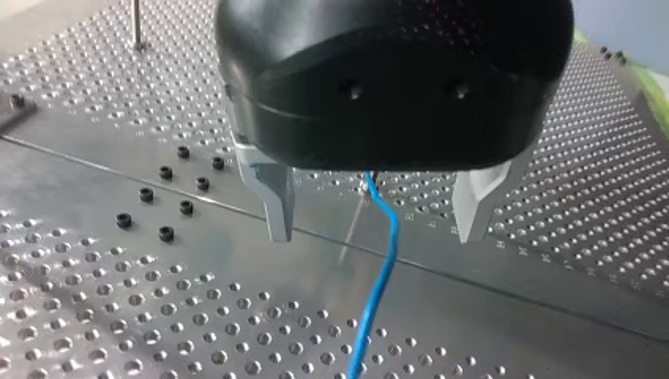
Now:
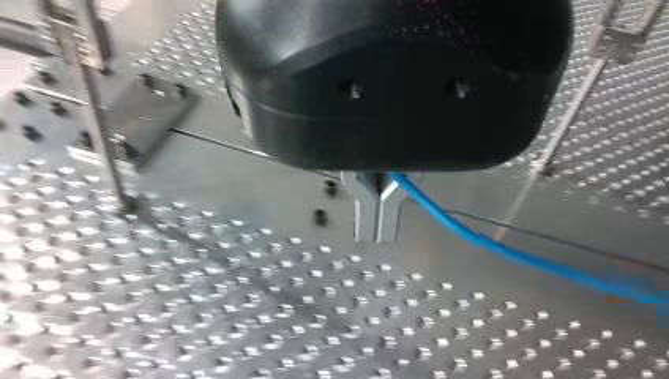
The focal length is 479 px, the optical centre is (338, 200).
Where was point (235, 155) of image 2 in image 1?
[57, 163]
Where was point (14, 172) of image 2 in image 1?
out of view
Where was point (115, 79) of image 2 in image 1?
out of view
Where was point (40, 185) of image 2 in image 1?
out of view
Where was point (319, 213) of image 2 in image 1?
[127, 220]
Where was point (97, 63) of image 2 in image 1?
out of view
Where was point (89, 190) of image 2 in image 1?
out of view
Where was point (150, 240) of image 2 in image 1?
out of view
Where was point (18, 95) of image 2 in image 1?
out of view
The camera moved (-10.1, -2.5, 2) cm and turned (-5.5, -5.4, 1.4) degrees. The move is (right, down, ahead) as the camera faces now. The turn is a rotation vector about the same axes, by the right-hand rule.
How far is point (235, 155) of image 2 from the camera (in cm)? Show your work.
Same point in image 1: (57, 163)
Lens distortion: small
Without the rotation = (57, 163) rotated by (5.5, 5.4, -1.4) degrees = (111, 125)
Shift in x = 111 - 235 = -124 px
Pixels from centre = 111 - 338 = -227 px
Depth = (focal length × move right - pixels from centre × move ahead) / shift = (479 × (-10.1) - (-227) × 2) / (-124) = (-4837.9 - (-454)) / (-124) = -4383.9 / (-124) = 35.4 cm
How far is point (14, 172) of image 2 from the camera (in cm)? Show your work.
Same point in image 1: out of view, so can't triangulate
Depth by eye ≈ 31.5 cm
